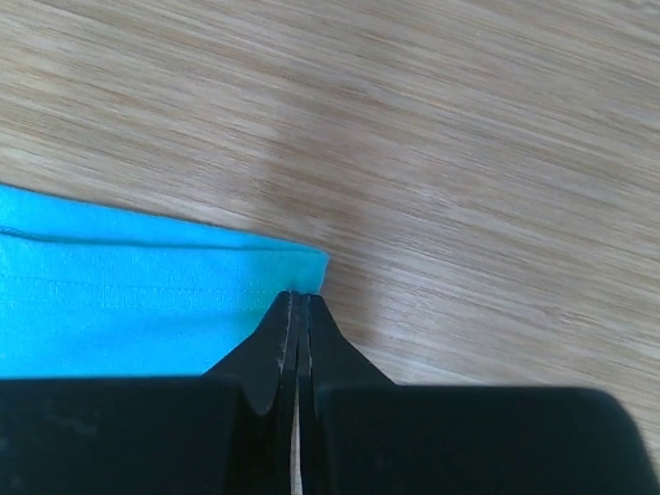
lens-to-spot at pixel (367, 64) distance:
5.5 inches
the spot at pixel (83, 46) vs the spot at pixel (338, 359) closest:
the spot at pixel (338, 359)
the spot at pixel (626, 231) distance to camera:
6.0 inches
the spot at pixel (322, 177) depth estimate:
5.8 inches
